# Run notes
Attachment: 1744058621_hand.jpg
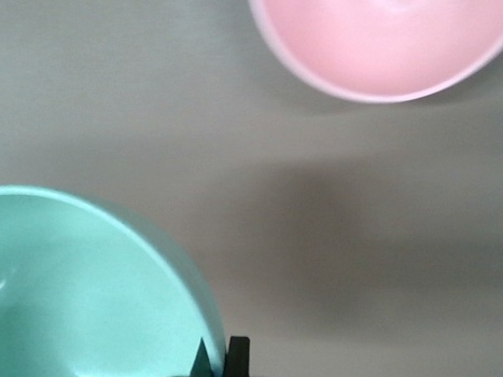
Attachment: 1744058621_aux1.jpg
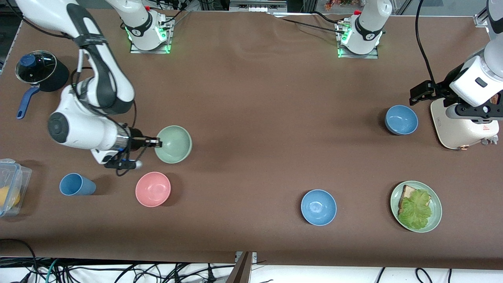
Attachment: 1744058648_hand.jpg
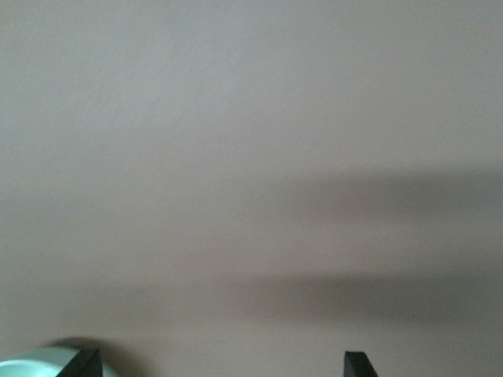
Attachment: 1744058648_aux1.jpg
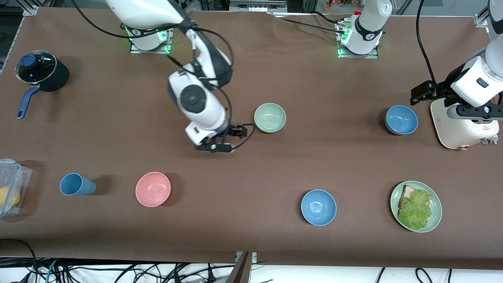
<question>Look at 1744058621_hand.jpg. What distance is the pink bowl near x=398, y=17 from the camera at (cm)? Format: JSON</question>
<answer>{"answer_cm": 23.4}</answer>
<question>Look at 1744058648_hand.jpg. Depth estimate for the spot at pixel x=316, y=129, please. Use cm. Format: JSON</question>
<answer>{"answer_cm": 27.9}</answer>
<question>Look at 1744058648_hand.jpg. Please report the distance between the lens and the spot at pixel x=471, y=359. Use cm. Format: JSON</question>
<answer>{"answer_cm": 28.8}</answer>
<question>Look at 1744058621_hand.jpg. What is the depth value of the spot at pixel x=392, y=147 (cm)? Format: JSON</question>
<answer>{"answer_cm": 26.5}</answer>
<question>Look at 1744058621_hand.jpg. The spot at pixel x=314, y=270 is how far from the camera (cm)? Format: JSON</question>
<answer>{"answer_cm": 30.4}</answer>
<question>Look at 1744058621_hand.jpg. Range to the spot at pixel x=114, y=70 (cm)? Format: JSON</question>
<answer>{"answer_cm": 30.6}</answer>
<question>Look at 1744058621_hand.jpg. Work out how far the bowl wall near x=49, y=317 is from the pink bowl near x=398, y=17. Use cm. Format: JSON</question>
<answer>{"answer_cm": 23.5}</answer>
